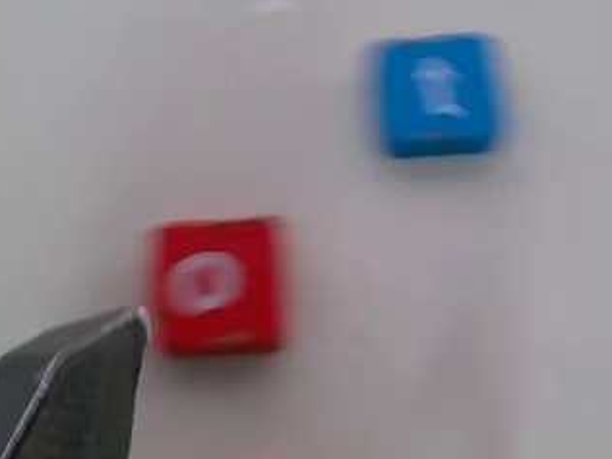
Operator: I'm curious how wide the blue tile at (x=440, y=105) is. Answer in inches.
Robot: Looks like 1.2 in.
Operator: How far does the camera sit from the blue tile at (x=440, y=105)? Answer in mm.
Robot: About 195 mm from the camera.
